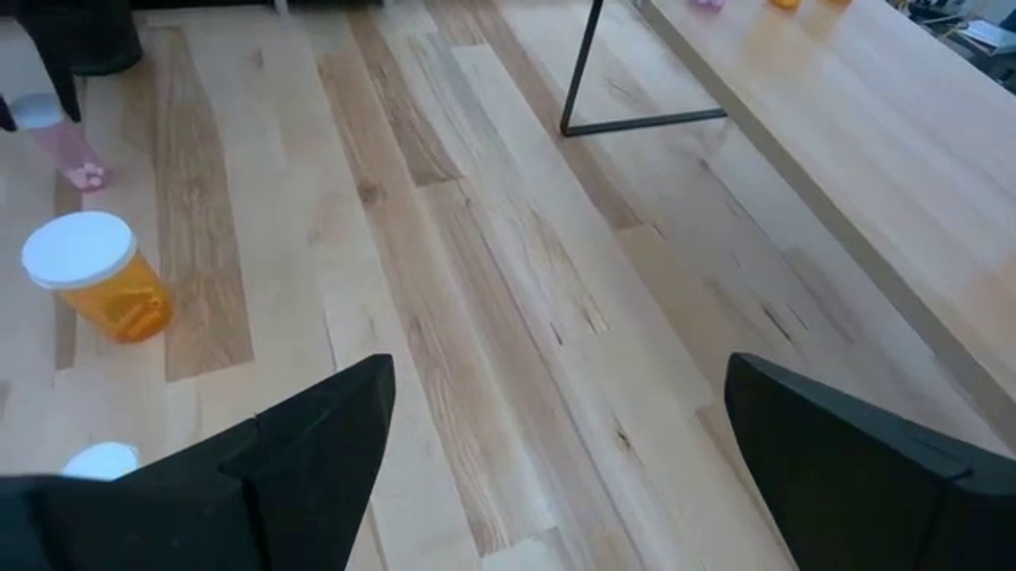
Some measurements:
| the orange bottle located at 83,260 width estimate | 0.050m |
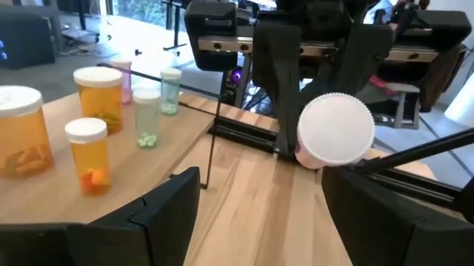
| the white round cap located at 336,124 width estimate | 0.029m |
